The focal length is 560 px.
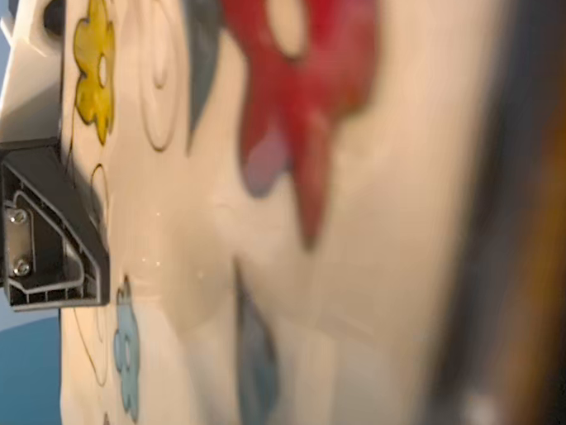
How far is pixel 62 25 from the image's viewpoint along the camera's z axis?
198 mm

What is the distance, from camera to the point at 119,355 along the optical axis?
0.166 meters

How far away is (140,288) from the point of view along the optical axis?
14.2 centimetres

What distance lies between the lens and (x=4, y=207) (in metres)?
0.217

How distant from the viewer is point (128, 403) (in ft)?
0.519

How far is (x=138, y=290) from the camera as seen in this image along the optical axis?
0.472 ft
